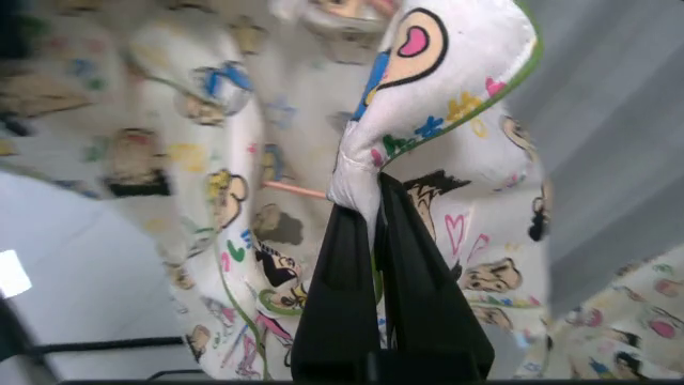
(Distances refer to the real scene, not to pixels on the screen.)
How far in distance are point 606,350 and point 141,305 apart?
3.749 ft

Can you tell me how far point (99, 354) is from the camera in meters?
0.95

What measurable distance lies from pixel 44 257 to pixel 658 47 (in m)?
1.77

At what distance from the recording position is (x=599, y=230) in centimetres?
103.9

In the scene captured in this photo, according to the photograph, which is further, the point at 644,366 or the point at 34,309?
the point at 34,309

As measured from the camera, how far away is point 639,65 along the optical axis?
2.704 ft

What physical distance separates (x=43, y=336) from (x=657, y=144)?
169.8 centimetres

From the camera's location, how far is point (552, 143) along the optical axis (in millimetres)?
1041

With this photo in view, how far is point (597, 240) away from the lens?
105.3 centimetres

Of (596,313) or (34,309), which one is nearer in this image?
(596,313)

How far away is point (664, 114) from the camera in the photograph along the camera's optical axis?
0.83 metres

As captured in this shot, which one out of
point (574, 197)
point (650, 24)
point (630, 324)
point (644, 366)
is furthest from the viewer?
point (574, 197)

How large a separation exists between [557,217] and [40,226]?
1.70 m

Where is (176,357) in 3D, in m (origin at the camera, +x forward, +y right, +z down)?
(0.971, -0.455, 0.465)

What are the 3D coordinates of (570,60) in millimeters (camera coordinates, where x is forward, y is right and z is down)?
(921, 621, -354)

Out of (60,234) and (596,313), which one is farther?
(60,234)

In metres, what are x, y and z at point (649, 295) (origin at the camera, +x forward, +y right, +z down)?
(0.552, 0.500, 0.166)

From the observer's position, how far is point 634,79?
0.84 m

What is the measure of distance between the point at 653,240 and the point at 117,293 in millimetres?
1568

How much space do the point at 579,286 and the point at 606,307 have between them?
67.1 centimetres

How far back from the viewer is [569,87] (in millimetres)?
948

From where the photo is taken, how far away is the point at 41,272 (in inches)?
41.54

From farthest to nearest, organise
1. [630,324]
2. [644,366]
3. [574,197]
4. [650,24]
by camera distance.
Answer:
[574,197] > [650,24] > [630,324] > [644,366]
